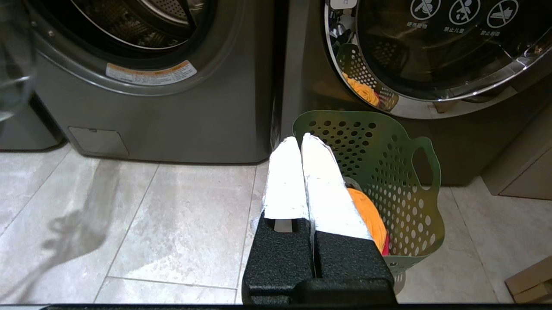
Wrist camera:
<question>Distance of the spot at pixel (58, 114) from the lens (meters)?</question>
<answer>About 0.813 m</answer>
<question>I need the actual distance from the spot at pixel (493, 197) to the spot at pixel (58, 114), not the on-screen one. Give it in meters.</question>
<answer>About 1.404 m</answer>
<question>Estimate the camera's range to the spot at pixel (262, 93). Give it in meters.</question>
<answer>About 0.769 m</answer>
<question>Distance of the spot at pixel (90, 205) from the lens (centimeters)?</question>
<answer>About 83.6 cm</answer>
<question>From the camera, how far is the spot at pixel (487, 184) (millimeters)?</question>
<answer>About 959 mm</answer>
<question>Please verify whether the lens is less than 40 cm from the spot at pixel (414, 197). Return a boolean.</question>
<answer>False</answer>
